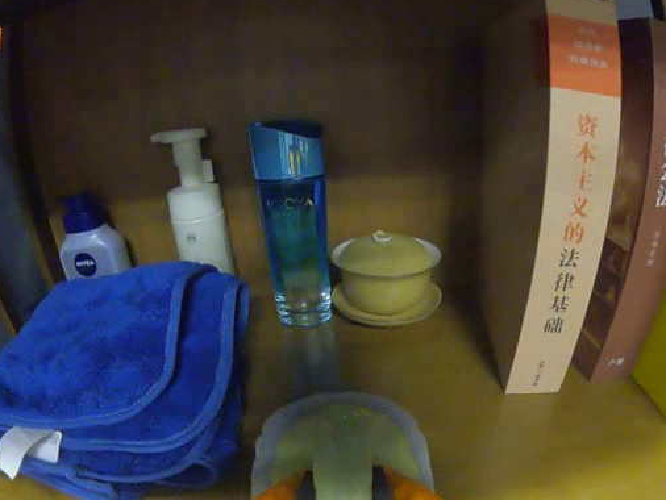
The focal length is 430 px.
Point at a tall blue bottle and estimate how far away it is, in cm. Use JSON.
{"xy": [291, 221], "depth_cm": 31.3}
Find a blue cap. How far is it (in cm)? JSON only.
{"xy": [80, 213], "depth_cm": 32.0}
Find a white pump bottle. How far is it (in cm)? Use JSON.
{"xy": [195, 205], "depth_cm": 32.4}
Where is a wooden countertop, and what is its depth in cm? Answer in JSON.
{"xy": [579, 467], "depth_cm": 20.3}
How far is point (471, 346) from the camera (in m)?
0.319
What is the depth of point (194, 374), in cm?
21.6
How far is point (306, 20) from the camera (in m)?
0.276
